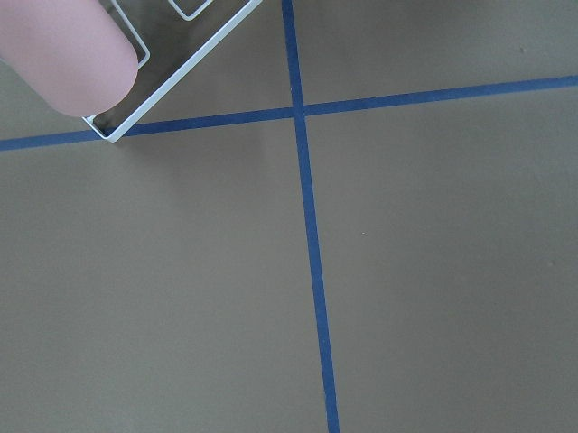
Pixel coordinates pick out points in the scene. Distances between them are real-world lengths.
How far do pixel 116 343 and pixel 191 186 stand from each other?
15.5 centimetres

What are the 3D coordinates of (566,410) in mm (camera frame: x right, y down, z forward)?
(242, 168, 364)

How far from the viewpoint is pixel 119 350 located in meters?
0.373

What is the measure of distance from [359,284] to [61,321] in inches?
10.54

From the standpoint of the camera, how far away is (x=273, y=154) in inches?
14.81

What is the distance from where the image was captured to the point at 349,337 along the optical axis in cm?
37.0

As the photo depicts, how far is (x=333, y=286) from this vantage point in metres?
0.372

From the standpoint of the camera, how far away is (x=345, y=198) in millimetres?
374

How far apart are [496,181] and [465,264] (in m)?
0.079

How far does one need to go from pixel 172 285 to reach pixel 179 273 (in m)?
0.012

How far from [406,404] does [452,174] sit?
0.677 feet

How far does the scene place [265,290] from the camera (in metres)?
0.373

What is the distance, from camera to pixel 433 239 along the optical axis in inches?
14.62

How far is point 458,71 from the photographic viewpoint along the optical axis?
375mm

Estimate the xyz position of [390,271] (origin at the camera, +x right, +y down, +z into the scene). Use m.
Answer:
(0.089, 0.047, 0.371)

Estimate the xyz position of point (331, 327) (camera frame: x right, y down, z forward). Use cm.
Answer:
(3.7, 9.5, 37.1)

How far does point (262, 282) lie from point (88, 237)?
0.162m

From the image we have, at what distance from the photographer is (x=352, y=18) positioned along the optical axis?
379 mm
